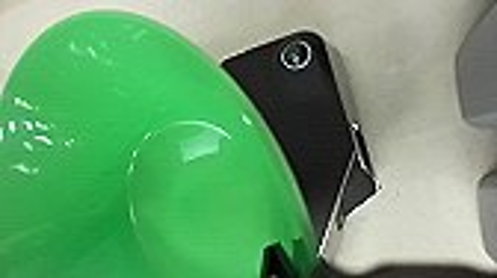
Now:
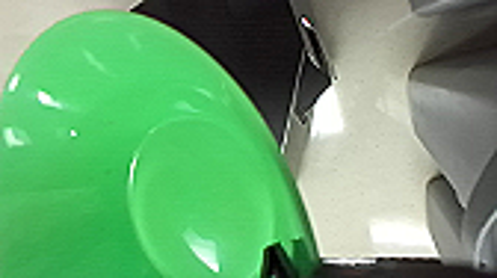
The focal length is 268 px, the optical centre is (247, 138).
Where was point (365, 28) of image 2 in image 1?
[406, 138]
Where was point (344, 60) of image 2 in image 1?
[383, 166]
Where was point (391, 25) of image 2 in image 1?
[435, 140]
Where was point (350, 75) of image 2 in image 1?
[389, 182]
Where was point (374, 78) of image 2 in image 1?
[415, 190]
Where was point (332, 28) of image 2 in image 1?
[372, 133]
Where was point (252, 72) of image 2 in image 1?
[296, 165]
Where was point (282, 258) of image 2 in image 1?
on the gripper
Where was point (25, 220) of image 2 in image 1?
out of view
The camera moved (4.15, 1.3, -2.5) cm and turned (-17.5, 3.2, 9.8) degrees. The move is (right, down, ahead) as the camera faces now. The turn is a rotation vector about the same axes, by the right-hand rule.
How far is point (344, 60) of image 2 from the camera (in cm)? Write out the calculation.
Match in image 1: (383, 166)
Lens distortion: small
Without the rotation = (383, 166) rotated by (17.5, -3.2, -9.8) degrees = (364, 61)
Disparity in x = 364 − 344 = 20 px
Pixels from centre = 364 − 247 = 117 px
Depth = (focal length × move right − pixels from centre × move ahead) / disparity = (268 × 4.15 − 117 × (-2.5)) / 20 = (1112.2 − (-292.5)) / 20 = 1404.7 / 20 = 70.2 cm
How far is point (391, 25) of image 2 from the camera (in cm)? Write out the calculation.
Match in image 1: (435, 140)
Lens distortion: small
Without the rotation = (435, 140) rotated by (17.5, -3.2, -9.8) degrees = (415, 25)
Disparity in x = 415 − 391 = 24 px
Pixels from centre = 415 − 247 = 168 px
Depth = (focal length × move right − pixels from centre × move ahead) / disparity = (268 × 4.15 − 168 × (-2.5)) / 24 = (1112.2 − (-420)) / 24 = 1532.2 / 24 = 63.8 cm
